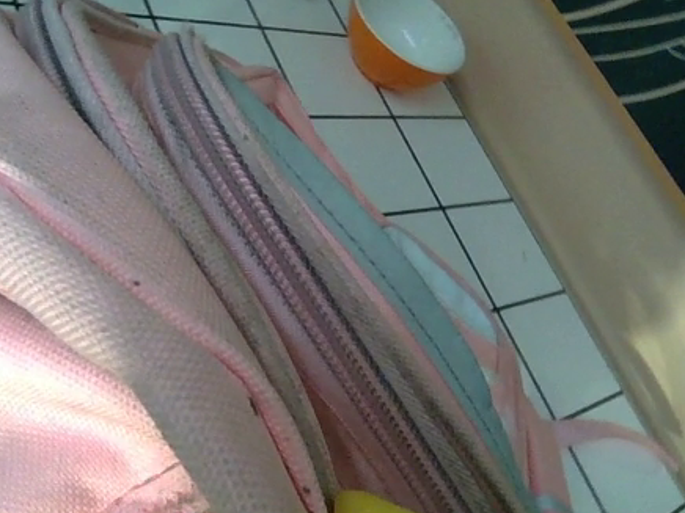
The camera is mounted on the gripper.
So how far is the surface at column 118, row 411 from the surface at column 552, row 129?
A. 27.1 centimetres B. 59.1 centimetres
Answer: B
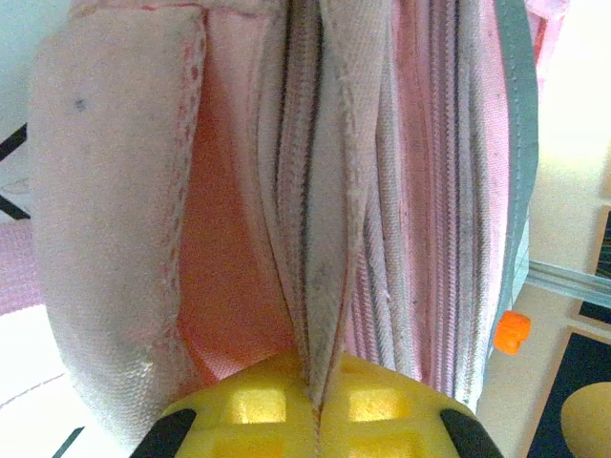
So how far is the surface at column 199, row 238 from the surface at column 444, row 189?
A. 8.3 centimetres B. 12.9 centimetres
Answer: A
